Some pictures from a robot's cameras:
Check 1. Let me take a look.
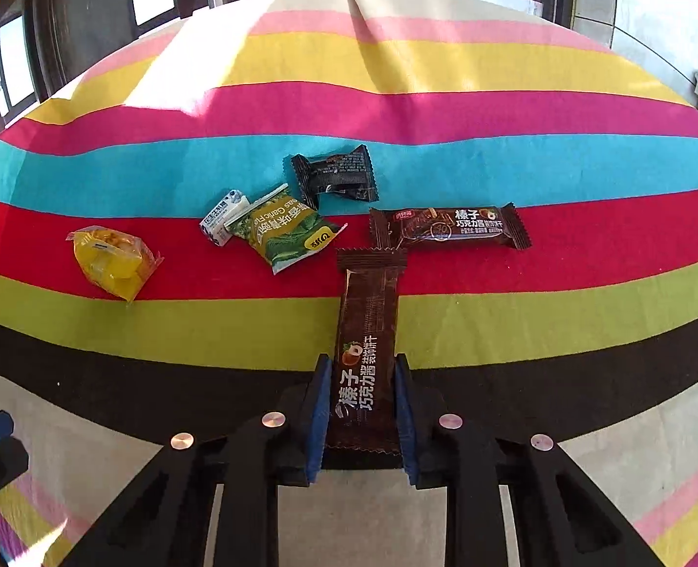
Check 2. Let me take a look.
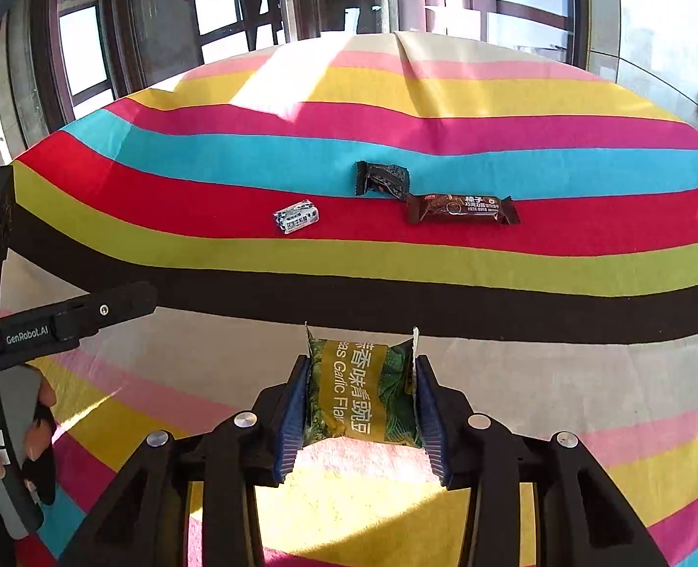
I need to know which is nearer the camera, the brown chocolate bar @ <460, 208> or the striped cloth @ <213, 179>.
The brown chocolate bar.
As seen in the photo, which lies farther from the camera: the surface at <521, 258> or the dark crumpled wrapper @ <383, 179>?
Probably the dark crumpled wrapper @ <383, 179>.
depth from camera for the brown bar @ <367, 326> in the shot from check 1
The brown bar @ <367, 326> in the shot from check 1 sits about 5.0 in away.
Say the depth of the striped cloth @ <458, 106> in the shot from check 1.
Around 7.8 in.
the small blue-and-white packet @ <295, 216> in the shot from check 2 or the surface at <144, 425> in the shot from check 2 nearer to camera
That's the surface at <144, 425> in the shot from check 2.
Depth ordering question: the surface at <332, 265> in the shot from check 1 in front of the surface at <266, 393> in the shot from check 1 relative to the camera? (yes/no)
No.
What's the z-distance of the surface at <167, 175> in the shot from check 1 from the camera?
It's 7.9 in away.
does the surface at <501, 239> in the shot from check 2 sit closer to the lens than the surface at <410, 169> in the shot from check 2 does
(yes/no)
Yes.
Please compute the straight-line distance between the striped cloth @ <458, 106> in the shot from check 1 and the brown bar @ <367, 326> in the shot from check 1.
The distance is about 7.5 in.
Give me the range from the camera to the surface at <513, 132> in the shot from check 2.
Estimated at 11.2 in.
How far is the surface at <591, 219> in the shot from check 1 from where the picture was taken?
Its depth is about 6.6 in.
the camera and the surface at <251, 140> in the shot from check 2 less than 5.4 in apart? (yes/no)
No.
